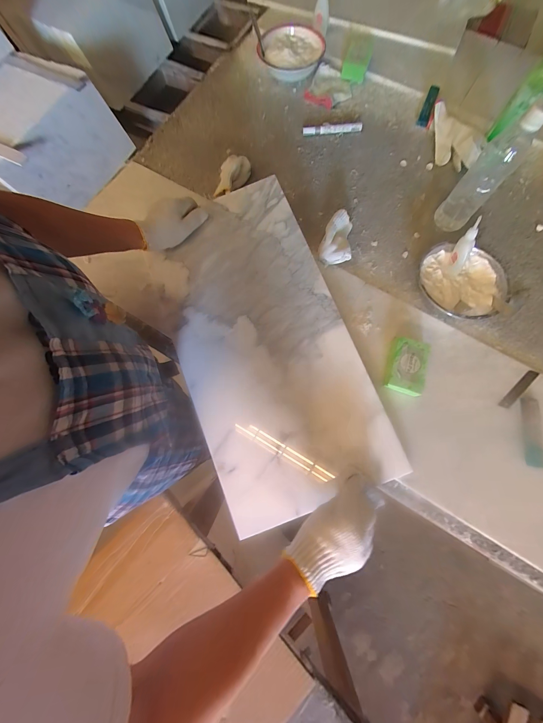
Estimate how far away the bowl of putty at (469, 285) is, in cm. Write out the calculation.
Edges: (419, 280), (507, 280)
Physical span parallel to the image plane ~ 16.9 cm
Apparent span = 507 - 419 = 88 px
Focal length ~ 250 px
Depth = focal length * physical span / apparent span = 250 * 16.9 / 88 = 48.0 cm
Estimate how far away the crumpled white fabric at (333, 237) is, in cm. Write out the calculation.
Edges: (337, 210), (335, 265)
Physical span parallel to the image plane ~ 11.1 cm
Apparent span = sqrt((337 - 335)**2 + (265 - 210)**2) = 55 px
Depth = focal length * physical span / apparent span = 250 * 11.1 / 55 = 50.5 cm
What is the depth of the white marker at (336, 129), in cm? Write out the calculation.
Edges: (302, 130), (362, 127)
Physical span parallel to the image plane ~ 14.6 cm
Apparent span = sqrt((362 - 302)**2 + (130 - 127)**2) = 60 px
Depth = focal length * physical span / apparent span = 250 * 14.6 / 60 = 60.8 cm
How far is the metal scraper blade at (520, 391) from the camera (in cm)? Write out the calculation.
Edges: (535, 371), (502, 407)
Physical span parallel to the image plane ~ 8.7 cm
Apparent span = sqrt((535 - 502)**2 + (407 - 371)**2) = 49 px
Depth = focal length * physical span / apparent span = 250 * 8.7 / 49 = 44.4 cm
